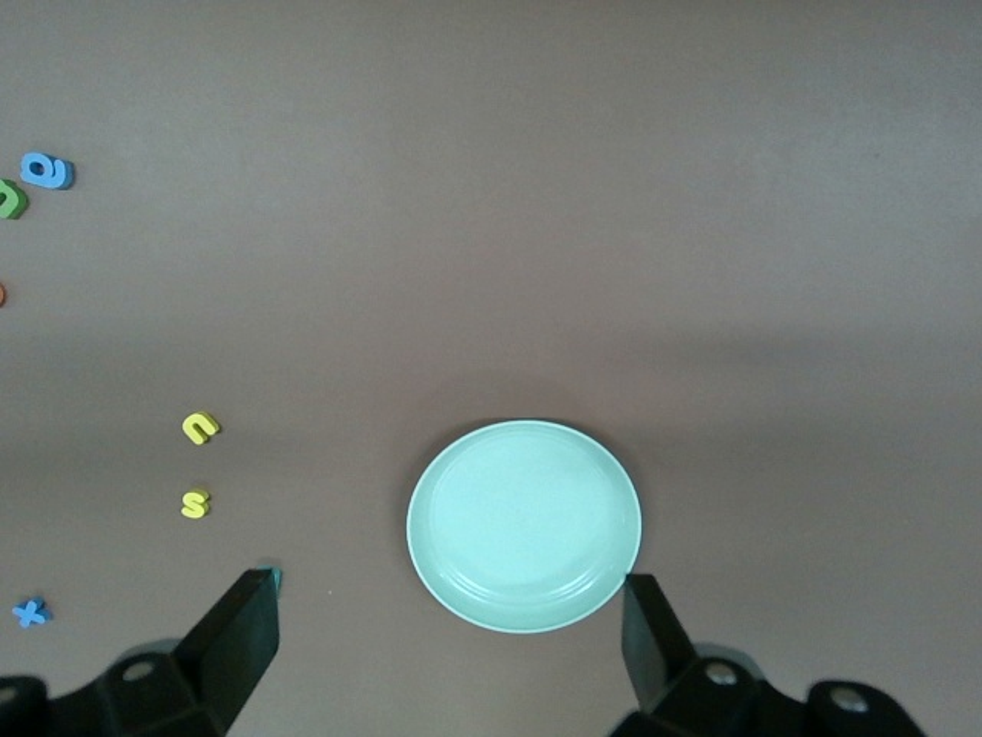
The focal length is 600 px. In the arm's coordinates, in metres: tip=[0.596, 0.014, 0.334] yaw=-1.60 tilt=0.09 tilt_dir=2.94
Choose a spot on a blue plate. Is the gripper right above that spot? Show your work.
Blue plate: at (523, 525)
Where the gripper would land: (483, 361)
Error right in the image ≈ 0.033 m
Error up in the image ≈ -0.148 m
Image right, in the arm's axes = (cos(yaw), sin(yaw)) = (cos(-1.60), sin(-1.60)) = (-0.029, -1.000)
Image up, in the arm's axes = (-sin(yaw), cos(yaw)) = (1.000, -0.029)
Move = error right × image right + error up × image up = 0.033 × (-0.029, -1.000) + (-0.148) × (1.000, -0.029) = (-0.149, -0.029) m
Goal = tip + move = (0.596, 0.014) + (-0.149, -0.029) = (0.447, -0.015) m
Length of the move = √((-0.149)² + (-0.029)²) = 0.152 m
Lined up (within 0.02 m)? 0.152 ≥ 0.02, so no
